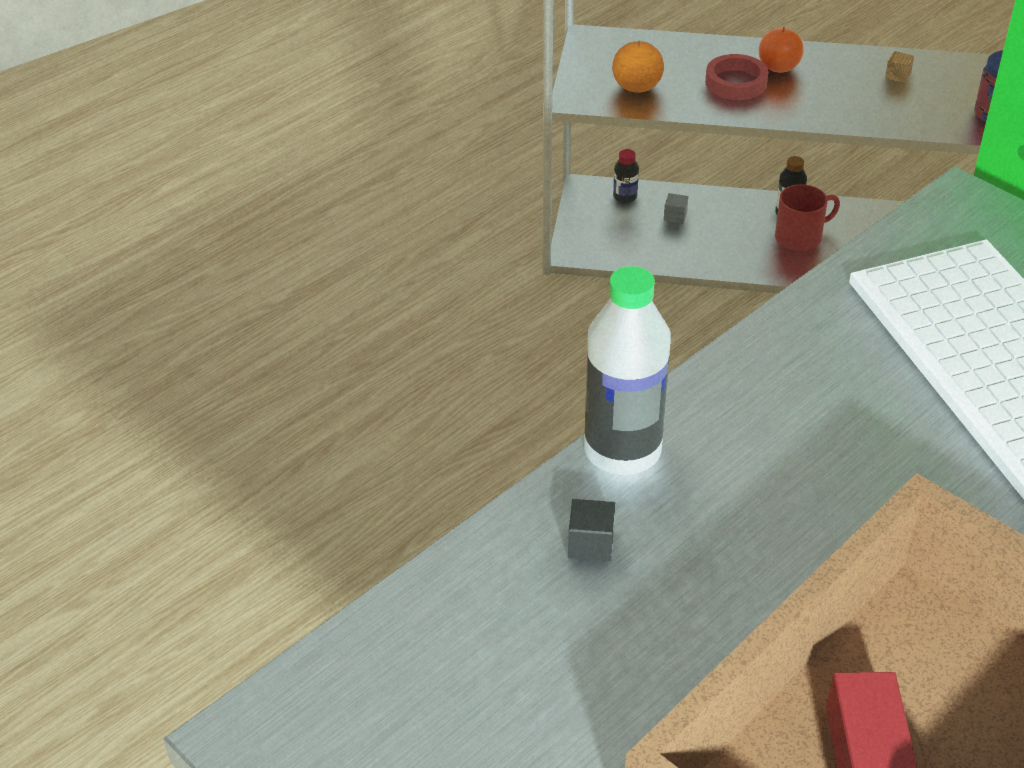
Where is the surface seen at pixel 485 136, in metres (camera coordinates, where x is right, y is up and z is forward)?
(-0.052, 0.483, 3.040)

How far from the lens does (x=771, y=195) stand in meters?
2.865

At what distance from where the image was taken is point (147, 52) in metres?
3.275

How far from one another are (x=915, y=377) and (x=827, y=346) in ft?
0.241

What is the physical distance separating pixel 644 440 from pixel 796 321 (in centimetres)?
21.8

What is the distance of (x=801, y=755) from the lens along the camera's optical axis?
0.969 m

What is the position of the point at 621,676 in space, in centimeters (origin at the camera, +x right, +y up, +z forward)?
(7.2, -19.1, 101.7)

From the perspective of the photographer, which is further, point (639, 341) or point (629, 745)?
point (639, 341)

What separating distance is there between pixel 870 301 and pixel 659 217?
5.133 feet

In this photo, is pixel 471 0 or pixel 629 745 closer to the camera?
pixel 629 745

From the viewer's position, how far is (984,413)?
1.166 meters

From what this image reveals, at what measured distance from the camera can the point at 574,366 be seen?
2.559 metres

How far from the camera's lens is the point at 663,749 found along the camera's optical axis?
0.890 m

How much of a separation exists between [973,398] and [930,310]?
10.3cm

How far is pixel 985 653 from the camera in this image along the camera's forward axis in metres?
1.024

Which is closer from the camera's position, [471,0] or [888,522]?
[888,522]

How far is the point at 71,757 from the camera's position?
202.7 cm

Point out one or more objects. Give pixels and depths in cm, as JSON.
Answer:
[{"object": "block", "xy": [591, 529], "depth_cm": 106.9}]
